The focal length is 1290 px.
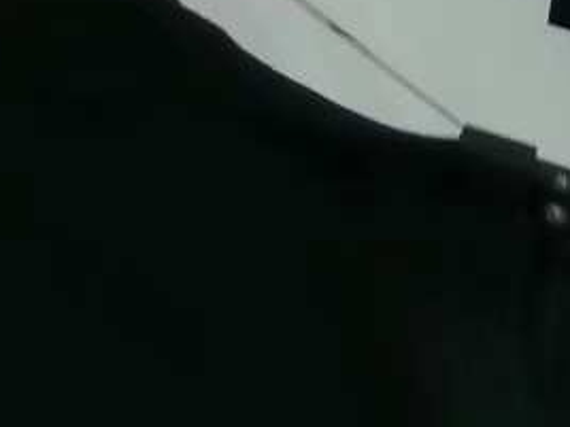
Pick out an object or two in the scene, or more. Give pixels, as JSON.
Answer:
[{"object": "black shirt", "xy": [254, 421]}]

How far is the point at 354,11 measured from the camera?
52.0cm

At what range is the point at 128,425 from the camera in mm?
243

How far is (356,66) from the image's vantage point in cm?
48.7

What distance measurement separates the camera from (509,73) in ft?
2.332

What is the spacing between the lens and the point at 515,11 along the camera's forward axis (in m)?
0.807

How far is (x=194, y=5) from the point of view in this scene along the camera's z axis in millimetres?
386

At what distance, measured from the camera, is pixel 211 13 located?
395 millimetres

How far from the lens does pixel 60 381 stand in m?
0.234
